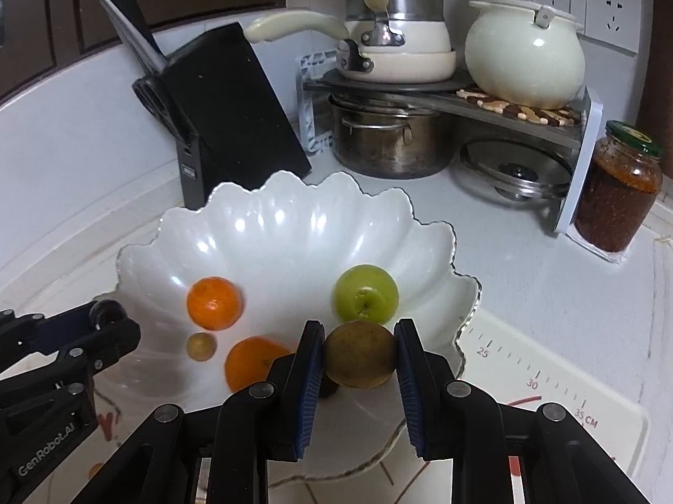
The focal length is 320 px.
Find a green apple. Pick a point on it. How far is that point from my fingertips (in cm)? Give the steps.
Where the fingertips would meet: at (360, 333), depth ≈ 12.9 cm
Green apple: at (366, 291), depth ≈ 22.3 cm
Ahead = object depth - fingertip depth = 22.3 - 12.9 = 9.4 cm
Right of the fingertips ≈ 0.5 cm
Down from the fingertips ≈ -0.4 cm
Straight-line distance = √(ahead² + right² + down²) = √(9.4² + 0.5² + (-0.4)²) = 9.4 cm
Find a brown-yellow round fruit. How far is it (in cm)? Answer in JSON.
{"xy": [360, 353], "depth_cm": 10.4}
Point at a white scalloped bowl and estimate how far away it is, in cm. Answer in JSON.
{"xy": [285, 240], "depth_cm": 31.2}
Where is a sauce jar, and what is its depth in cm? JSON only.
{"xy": [624, 178], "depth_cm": 25.4}
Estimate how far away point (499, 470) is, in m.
0.046
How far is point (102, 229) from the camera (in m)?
0.338
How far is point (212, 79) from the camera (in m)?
0.281
